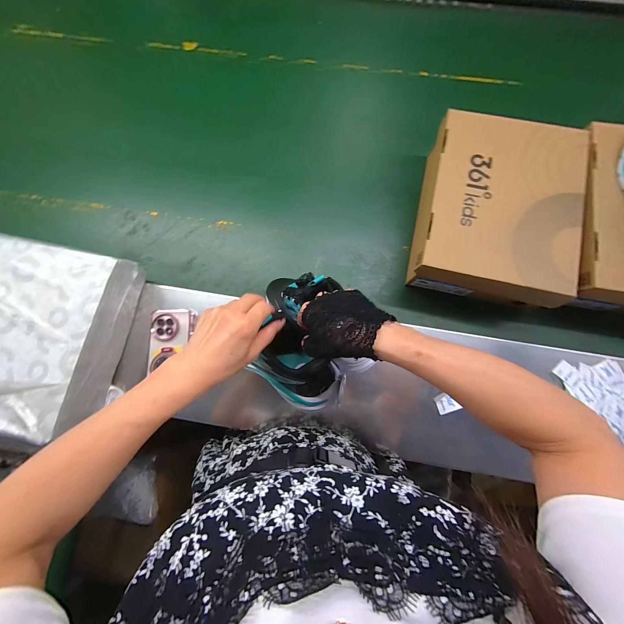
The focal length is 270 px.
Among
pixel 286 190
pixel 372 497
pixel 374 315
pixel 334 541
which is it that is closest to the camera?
pixel 334 541

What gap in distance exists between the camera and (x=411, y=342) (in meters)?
0.261

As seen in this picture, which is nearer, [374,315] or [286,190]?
[374,315]

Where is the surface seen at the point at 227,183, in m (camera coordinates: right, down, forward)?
(-0.191, -0.288, 0.609)

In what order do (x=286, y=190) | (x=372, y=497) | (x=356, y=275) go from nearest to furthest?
(x=372, y=497), (x=356, y=275), (x=286, y=190)

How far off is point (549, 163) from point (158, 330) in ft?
2.450

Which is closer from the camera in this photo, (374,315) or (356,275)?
(374,315)

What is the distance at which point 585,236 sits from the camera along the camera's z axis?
436 mm

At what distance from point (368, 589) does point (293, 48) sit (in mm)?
1124

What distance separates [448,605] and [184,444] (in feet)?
3.019

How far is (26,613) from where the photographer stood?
0.167 m

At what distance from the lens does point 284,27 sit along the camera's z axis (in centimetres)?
74.8

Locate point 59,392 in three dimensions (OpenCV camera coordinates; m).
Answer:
(-0.390, 0.124, 0.419)

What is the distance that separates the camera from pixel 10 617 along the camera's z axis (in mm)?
163

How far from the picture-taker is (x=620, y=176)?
1.464 ft

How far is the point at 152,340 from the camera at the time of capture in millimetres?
499

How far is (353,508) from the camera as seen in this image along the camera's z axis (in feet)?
0.696

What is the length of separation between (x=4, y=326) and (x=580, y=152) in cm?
99.6

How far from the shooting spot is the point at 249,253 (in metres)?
0.571

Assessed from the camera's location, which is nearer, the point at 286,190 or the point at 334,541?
the point at 334,541

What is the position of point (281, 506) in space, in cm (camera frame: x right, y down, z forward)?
(-2.3, 14.8, 20.6)

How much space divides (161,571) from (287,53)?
1112 mm

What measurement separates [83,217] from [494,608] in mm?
829
